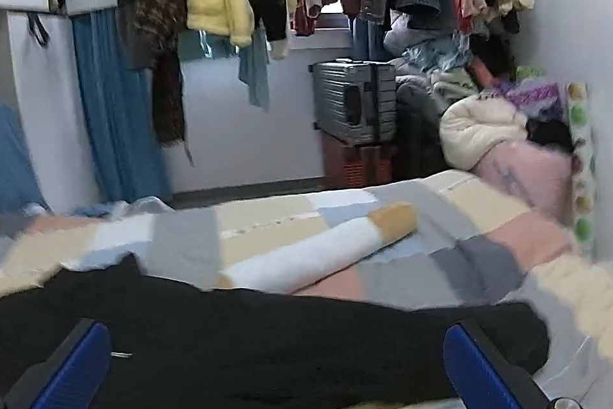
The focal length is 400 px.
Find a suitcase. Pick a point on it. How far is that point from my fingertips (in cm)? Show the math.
Where the fingertips would meet: pixel (278, 316), depth ≈ 12.9 cm
Suitcase: pixel (353, 95), depth ≈ 183.4 cm
Forward = object depth - fingertip depth = 183.4 - 12.9 = 170.5 cm
Right of the fingertips ≈ 37.5 cm
Down from the fingertips ≈ -57.6 cm
Total distance = √(forward² + right² + down²) = √(170.5² + 37.5² + (-57.6)²) = 183.8 cm
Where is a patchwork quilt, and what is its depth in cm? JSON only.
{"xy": [478, 246], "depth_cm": 71.9}
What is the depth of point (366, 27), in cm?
210.7
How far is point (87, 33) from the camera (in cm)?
190.2
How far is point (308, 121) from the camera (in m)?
2.46
